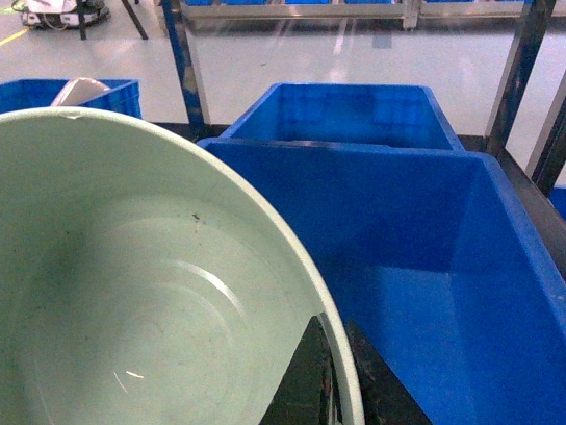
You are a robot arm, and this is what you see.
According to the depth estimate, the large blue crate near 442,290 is 52.1cm from the camera.
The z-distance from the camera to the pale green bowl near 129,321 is 11.9cm.
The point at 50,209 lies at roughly 11.3cm from the camera.
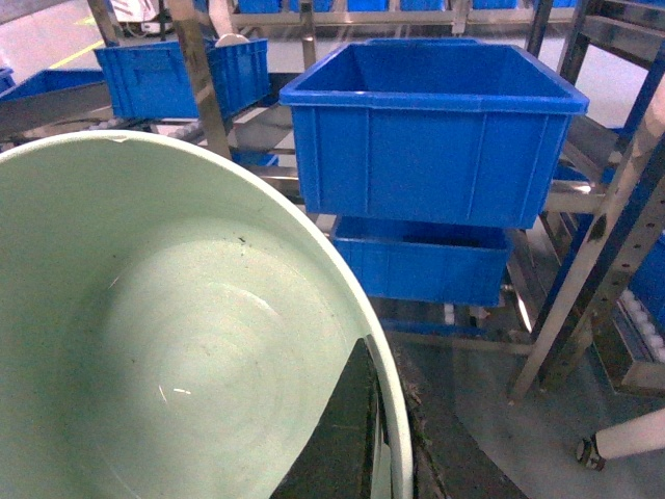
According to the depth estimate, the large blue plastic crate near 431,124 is 49.3cm from the camera.
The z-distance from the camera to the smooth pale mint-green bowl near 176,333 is 11.9cm.
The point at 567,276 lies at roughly 79.9cm from the camera.
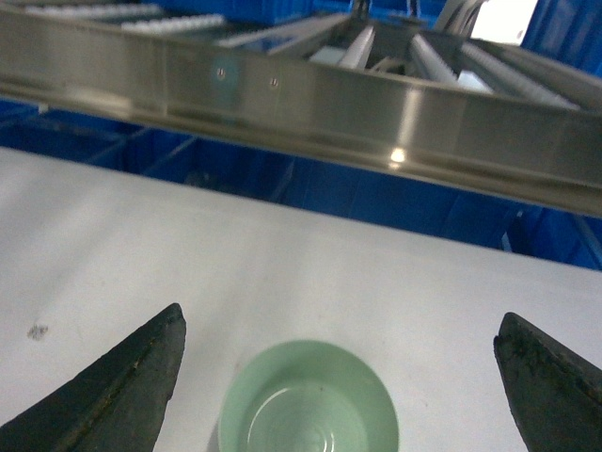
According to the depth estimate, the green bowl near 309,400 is 30.2cm from the camera.
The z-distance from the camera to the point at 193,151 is 117.1cm.
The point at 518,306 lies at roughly 41.5cm from the camera.
